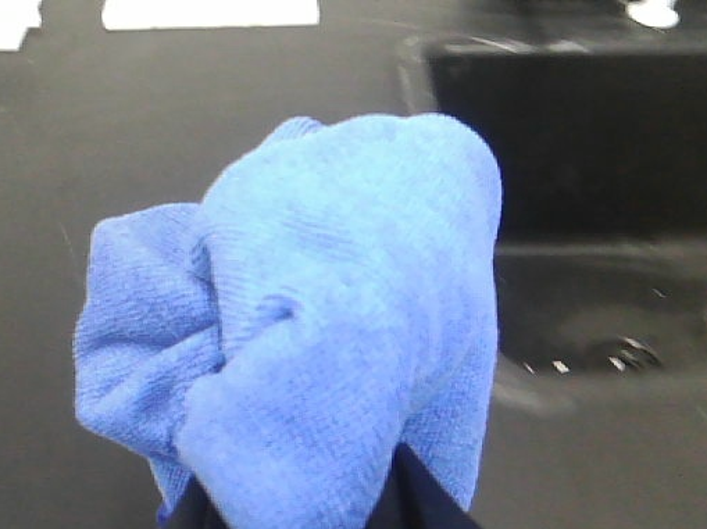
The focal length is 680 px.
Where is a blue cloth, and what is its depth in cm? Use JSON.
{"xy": [285, 326], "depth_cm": 9.6}
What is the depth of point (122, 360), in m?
0.120
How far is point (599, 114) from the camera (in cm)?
73.9
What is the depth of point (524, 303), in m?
0.830
